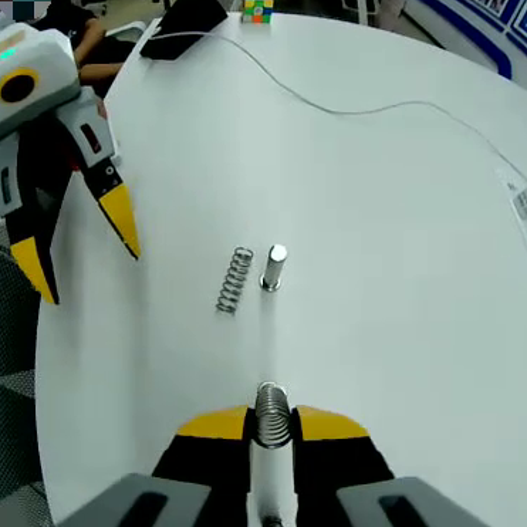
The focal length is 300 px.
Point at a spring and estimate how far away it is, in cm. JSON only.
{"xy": [242, 260], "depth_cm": 24.1}
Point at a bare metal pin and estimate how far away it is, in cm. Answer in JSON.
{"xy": [270, 279], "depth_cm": 21.9}
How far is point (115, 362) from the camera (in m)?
0.204
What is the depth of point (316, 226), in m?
0.268
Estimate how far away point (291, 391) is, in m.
0.211
